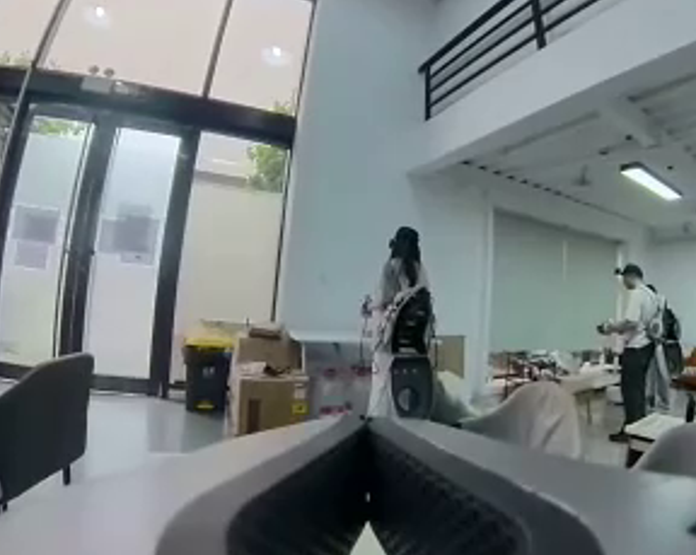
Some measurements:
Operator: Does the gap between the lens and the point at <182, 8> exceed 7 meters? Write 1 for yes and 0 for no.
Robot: 0
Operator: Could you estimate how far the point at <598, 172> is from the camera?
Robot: 3.68 meters
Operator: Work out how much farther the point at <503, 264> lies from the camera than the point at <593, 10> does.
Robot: 2.40 meters
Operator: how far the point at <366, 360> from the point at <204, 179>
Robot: 2.22 meters
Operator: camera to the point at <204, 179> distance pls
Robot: 3.26 meters
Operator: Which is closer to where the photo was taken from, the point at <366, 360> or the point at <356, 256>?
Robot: The point at <366, 360>
